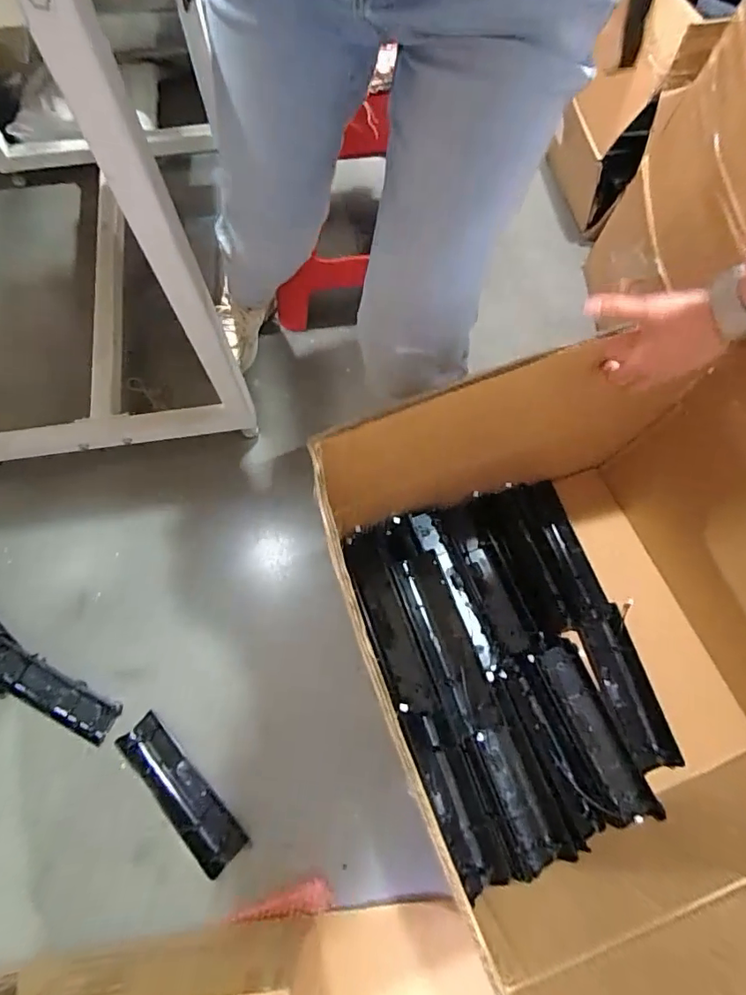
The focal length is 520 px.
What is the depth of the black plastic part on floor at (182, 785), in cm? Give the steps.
Edge pixels: (132, 728), (231, 861)
Real size ~ 25.9 cm
Size in the image = sqrt((231 - 132)**2 + (861 - 728)**2) = 166 px
Distance from the camera = focal length * real size / size in the image = 520 * 25.9 / 166 = 81.1 cm
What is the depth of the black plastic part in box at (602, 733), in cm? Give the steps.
Edge pixels: (543, 642), (642, 821)
Real size ~ 31.3 cm
Size in the image = sqrt((642 - 543)**2 + (821 - 642)**2) = 205 px
Distance from the camera = focal length * real size / size in the image = 520 * 31.3 / 205 = 79.4 cm
